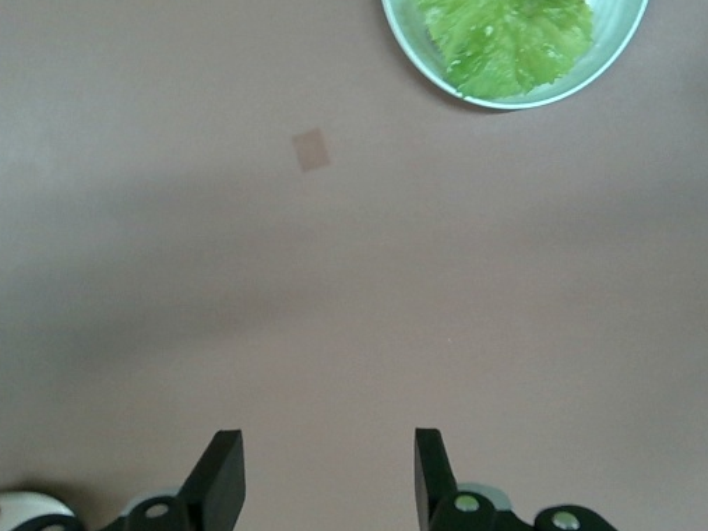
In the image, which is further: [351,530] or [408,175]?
[351,530]

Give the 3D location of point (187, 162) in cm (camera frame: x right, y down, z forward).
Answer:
(-13.1, -8.1, 42.6)

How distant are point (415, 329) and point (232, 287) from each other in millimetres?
161

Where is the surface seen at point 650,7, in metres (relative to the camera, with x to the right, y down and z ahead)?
(0.230, -0.200, 0.407)

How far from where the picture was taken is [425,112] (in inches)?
16.65

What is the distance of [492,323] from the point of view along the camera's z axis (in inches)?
18.68

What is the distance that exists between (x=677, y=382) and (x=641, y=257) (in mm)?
131

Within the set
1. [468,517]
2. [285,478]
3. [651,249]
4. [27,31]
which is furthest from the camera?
[285,478]

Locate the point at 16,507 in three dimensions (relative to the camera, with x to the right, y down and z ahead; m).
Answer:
(-0.288, 0.207, 0.469)

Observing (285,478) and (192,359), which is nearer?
(192,359)

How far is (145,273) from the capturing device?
17.68 inches

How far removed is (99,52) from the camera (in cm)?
40.2

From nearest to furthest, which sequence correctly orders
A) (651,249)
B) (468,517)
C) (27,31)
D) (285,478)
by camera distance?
(468,517) < (27,31) < (651,249) < (285,478)

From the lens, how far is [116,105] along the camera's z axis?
413 mm

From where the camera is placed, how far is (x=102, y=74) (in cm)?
40.6

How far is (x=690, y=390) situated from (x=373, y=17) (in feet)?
1.442

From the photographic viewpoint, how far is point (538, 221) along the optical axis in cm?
45.1

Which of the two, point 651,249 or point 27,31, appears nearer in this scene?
point 27,31

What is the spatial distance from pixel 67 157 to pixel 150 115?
74 mm

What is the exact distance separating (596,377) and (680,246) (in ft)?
0.452

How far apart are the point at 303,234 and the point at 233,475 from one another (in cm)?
30.5

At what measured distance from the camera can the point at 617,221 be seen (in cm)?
45.4

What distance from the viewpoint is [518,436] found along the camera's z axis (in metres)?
0.507
